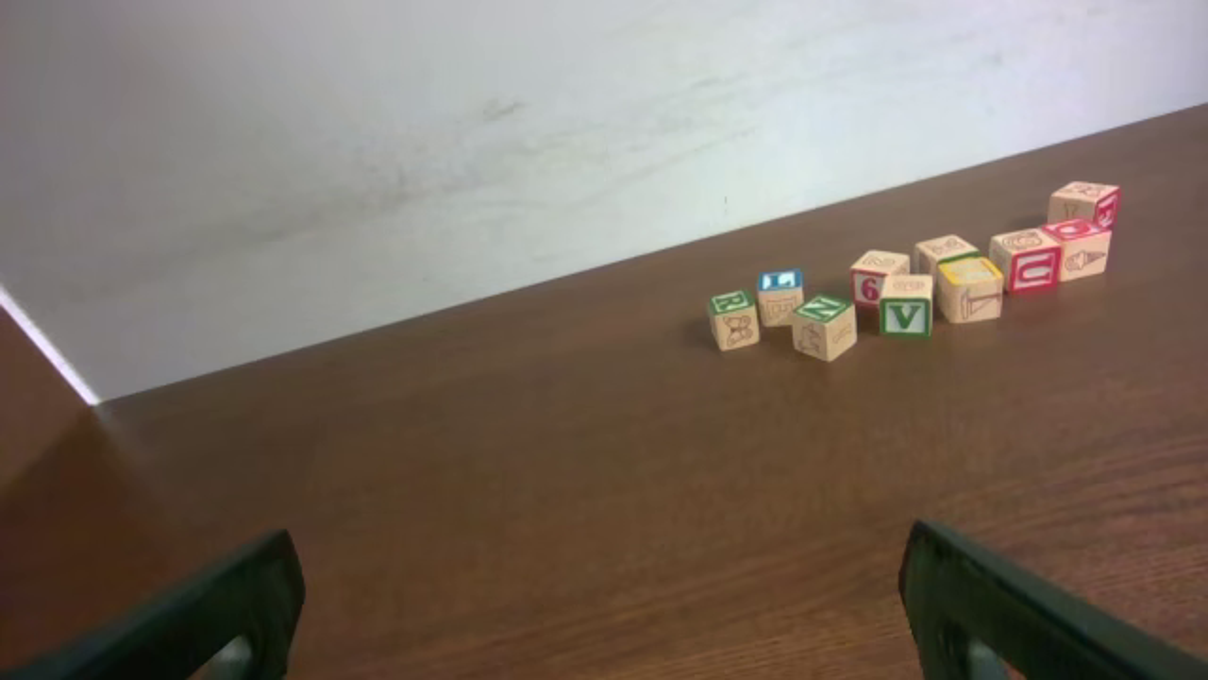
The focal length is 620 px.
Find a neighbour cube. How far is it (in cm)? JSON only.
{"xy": [823, 318], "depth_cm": 39.3}
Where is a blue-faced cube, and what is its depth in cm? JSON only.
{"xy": [782, 284], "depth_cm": 44.2}
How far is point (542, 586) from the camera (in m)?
0.31
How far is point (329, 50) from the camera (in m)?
0.51
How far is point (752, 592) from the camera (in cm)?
27.5
